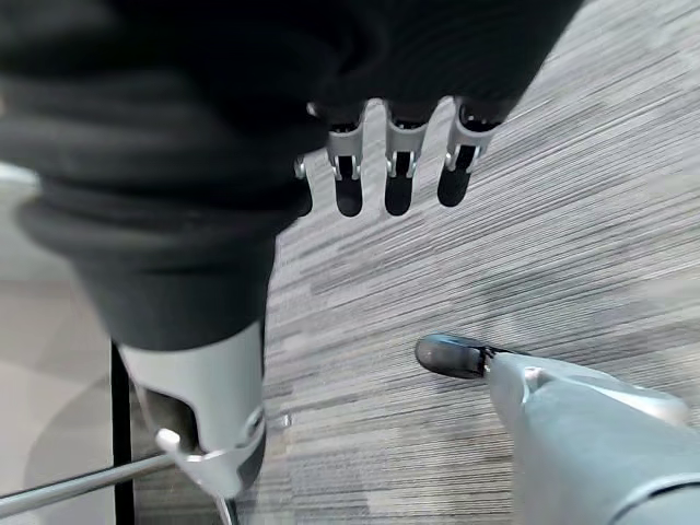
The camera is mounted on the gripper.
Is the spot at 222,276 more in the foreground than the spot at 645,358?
Yes.
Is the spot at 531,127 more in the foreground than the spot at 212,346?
No.
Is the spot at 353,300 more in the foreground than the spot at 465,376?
No.
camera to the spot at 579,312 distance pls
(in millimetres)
Approximately 533mm.
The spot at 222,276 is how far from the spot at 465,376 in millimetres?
Approximately 578mm.
